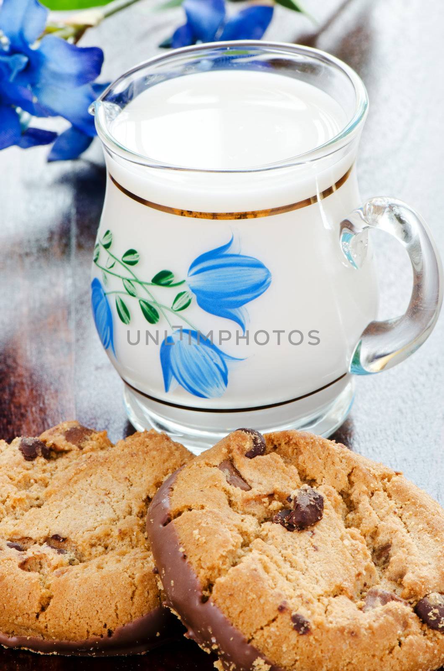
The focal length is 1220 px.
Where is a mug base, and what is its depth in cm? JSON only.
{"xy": [262, 421], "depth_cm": 34.3}
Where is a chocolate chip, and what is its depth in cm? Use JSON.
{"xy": [302, 511], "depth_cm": 29.3}
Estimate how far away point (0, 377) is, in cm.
38.9
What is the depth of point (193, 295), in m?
0.317
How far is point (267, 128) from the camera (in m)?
0.328
